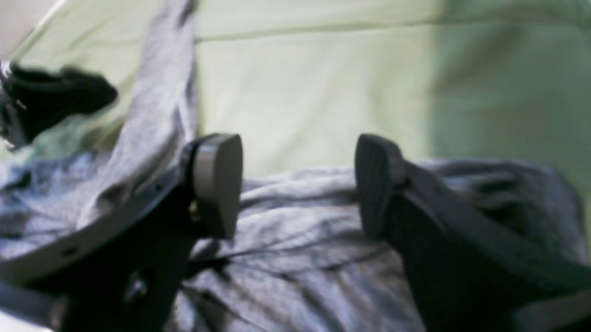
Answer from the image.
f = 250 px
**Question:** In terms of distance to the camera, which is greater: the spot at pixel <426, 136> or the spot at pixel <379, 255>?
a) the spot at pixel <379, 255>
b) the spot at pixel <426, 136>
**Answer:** b) the spot at pixel <426, 136>

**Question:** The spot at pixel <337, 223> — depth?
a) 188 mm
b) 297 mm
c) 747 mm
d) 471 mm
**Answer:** a) 188 mm

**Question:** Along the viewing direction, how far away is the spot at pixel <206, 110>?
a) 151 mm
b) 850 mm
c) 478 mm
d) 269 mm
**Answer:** d) 269 mm

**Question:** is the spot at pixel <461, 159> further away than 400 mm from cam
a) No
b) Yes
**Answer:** a) No

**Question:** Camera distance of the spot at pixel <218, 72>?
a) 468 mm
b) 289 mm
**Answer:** b) 289 mm

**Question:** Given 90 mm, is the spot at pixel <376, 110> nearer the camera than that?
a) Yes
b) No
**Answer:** b) No

